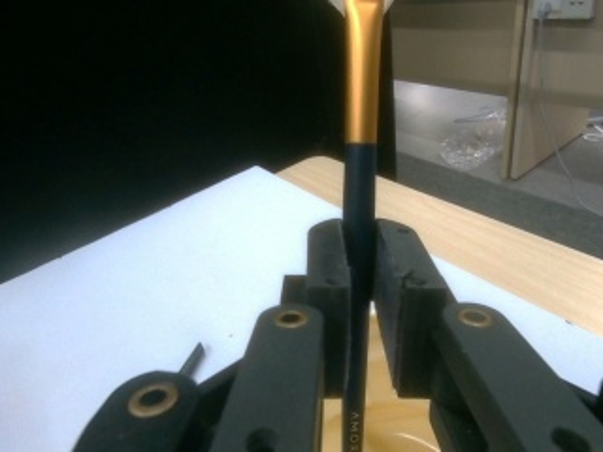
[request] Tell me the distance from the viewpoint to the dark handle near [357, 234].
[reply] about 9.3 centimetres
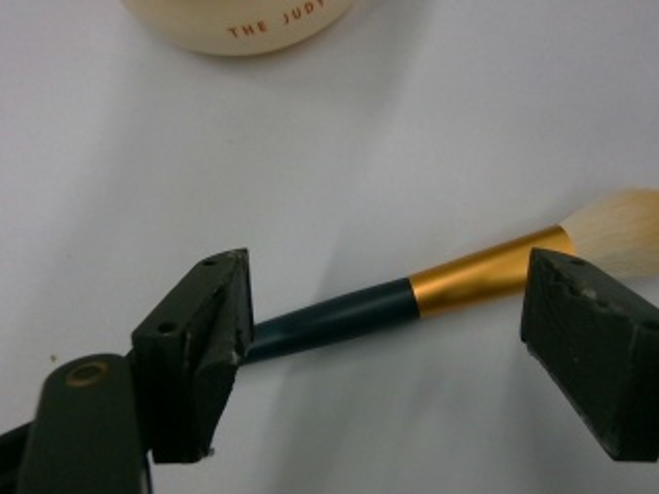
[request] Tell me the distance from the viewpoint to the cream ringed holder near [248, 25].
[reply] about 14.2 centimetres
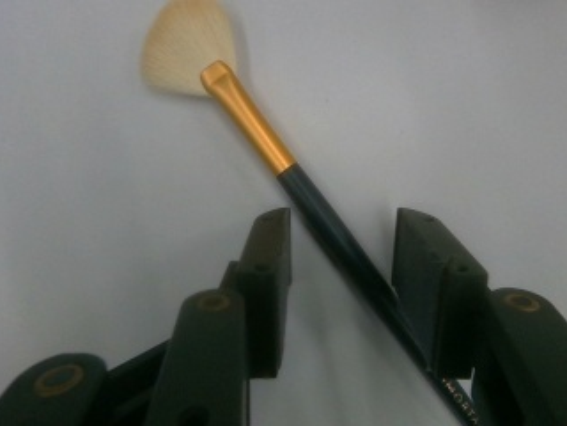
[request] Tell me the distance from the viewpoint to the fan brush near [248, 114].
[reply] about 10.5 centimetres
